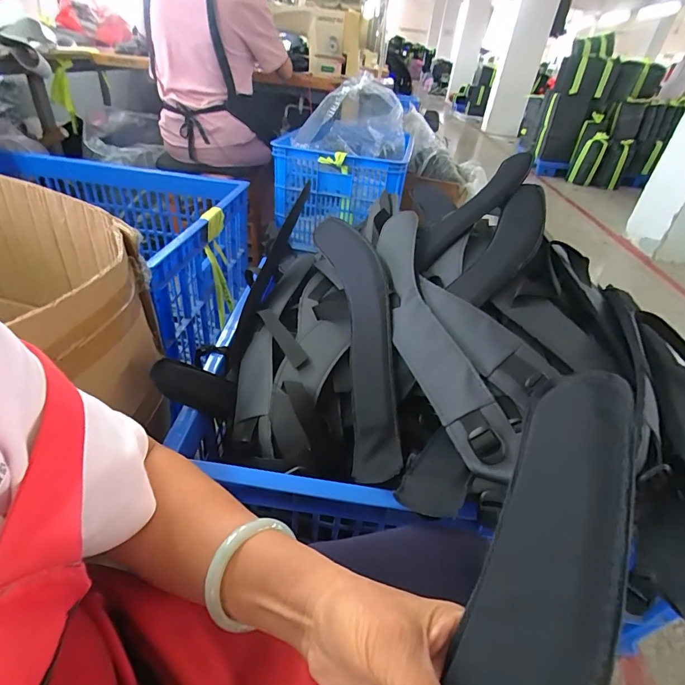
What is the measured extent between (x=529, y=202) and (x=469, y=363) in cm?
30.0

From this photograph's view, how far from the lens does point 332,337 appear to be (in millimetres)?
604

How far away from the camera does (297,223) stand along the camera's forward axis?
4.180ft

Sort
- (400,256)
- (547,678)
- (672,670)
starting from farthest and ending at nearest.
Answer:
(672,670), (400,256), (547,678)

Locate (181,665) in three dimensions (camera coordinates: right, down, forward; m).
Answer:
(-0.114, 0.229, 0.283)

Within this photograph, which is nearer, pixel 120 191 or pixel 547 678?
pixel 547 678

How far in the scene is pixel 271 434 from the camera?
55.3cm

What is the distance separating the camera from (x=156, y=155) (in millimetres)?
1392

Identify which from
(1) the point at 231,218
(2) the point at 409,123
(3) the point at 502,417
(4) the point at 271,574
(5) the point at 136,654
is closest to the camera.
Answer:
(4) the point at 271,574

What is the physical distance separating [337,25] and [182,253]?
46.87 inches

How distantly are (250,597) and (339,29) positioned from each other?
5.920ft

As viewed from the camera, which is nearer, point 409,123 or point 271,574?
point 271,574

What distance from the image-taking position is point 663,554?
0.404m

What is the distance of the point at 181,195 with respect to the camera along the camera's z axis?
4.058ft

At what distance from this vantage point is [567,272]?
1.992 ft

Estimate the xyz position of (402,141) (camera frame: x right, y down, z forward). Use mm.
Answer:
(194, -656, 1301)

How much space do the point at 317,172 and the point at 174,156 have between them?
0.584 m

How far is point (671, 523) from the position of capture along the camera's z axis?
42.2cm

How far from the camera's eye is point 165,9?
1160mm

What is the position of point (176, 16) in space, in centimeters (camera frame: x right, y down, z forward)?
(-48.4, -95.2, 116.5)

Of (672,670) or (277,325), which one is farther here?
(672,670)

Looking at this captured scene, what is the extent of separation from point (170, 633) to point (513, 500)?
0.878 ft

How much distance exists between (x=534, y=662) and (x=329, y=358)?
450 mm
